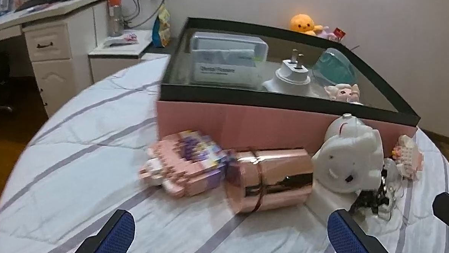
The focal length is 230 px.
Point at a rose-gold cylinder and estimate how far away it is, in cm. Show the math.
Pixel: (271, 179)
Edge pixels: (268, 150), (271, 208)
Size in pixels = √((271 - 268)² + (208 - 150)²) = 58 px
Physical size ≈ 3.9 cm
Distance from the camera = focal length × physical size / size in pixels = 230 × 3.9 / 58 = 15.5 cm
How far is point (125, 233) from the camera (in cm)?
9.4
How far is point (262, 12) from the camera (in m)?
1.210
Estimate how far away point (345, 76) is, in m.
0.324
